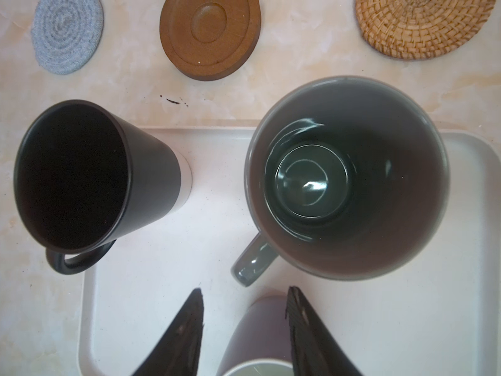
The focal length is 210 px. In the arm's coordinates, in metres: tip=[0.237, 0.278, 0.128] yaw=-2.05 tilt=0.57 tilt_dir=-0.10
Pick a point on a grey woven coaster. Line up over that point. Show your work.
Grey woven coaster: pixel (67, 21)
Going straight down, the gripper lands at: (248, 284)
Error right in the image: about -0.244 m
Error up in the image: about 0.243 m
Image right, in the arm's axes = (cos(yaw), sin(yaw)) = (cos(-2.05), sin(-2.05)) = (-0.461, -0.887)
Image up, in the arm's axes = (-sin(yaw), cos(yaw)) = (0.887, -0.461)
Move = error right * image right + error up * image up = -0.244 * (-0.461, -0.887) + 0.243 * (0.887, -0.461) = (0.328, 0.104) m
Goal = tip + move = (0.237, 0.278) + (0.328, 0.104) = (0.565, 0.382) m
Distance to move = sqrt(0.328^2 + 0.104^2) = 0.344 m
Lined up to begin with (within 0.02 m)? 0.344 >= 0.02, so no
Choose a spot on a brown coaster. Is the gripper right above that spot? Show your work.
Brown coaster: pixel (209, 32)
Going straight down, the gripper lands at: (248, 284)
Error right in the image: about -0.060 m
Error up in the image: about 0.203 m
Image right, in the arm's axes = (cos(yaw), sin(yaw)) = (cos(-2.05), sin(-2.05)) = (-0.461, -0.887)
Image up, in the arm's axes = (-sin(yaw), cos(yaw)) = (0.887, -0.461)
Move = error right * image right + error up * image up = -0.060 * (-0.461, -0.887) + 0.203 * (0.887, -0.461) = (0.208, -0.040) m
Goal = tip + move = (0.237, 0.278) + (0.208, -0.040) = (0.445, 0.238) m
Distance to move = sqrt(0.208^2 + (-0.040)^2) = 0.212 m
Lined up (within 0.02 m)? 0.212 >= 0.02, so no
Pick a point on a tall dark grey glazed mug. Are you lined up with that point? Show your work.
Tall dark grey glazed mug: pixel (328, 169)
Going straight down, the gripper lands at: (248, 284)
Error right in the image: about 0.055 m
Error up in the image: about 0.065 m
Image right, in the arm's axes = (cos(yaw), sin(yaw)) = (cos(-2.05), sin(-2.05)) = (-0.461, -0.887)
Image up, in the arm's axes = (-sin(yaw), cos(yaw)) = (0.887, -0.461)
Move = error right * image right + error up * image up = 0.055 * (-0.461, -0.887) + 0.065 * (0.887, -0.461) = (0.032, -0.079) m
Goal = tip + move = (0.237, 0.278) + (0.032, -0.079) = (0.269, 0.199) m
Distance to move = sqrt(0.032^2 + (-0.079)^2) = 0.085 m
Lined up (within 0.02 m)? 0.085 >= 0.02, so no
